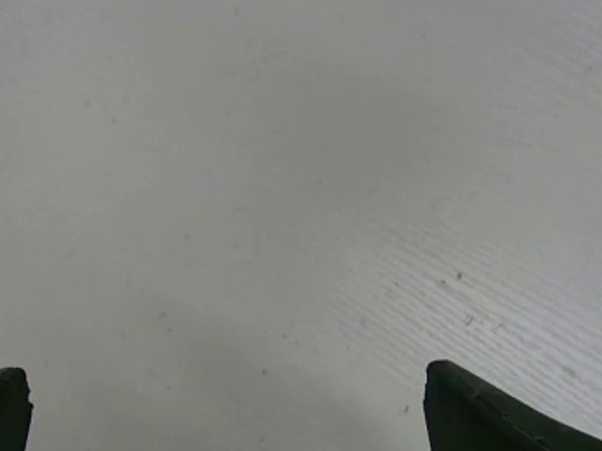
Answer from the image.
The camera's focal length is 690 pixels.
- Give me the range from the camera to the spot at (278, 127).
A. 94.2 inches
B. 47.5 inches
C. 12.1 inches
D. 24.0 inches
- C. 12.1 inches
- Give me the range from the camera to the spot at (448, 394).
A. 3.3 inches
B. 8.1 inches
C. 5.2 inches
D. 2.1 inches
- C. 5.2 inches
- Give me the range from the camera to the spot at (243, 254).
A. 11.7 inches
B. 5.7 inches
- A. 11.7 inches
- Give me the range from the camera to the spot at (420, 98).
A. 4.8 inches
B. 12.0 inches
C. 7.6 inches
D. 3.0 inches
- B. 12.0 inches
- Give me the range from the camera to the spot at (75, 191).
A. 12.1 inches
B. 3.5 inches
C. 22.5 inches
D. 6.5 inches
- A. 12.1 inches
